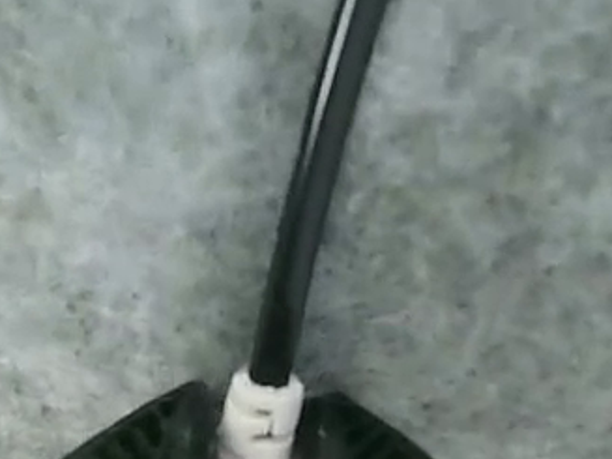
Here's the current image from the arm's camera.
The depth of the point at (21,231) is 11 cm.
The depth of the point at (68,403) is 12 cm.
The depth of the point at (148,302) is 11 cm.
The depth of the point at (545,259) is 11 cm.
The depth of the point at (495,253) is 11 cm.
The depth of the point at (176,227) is 11 cm.
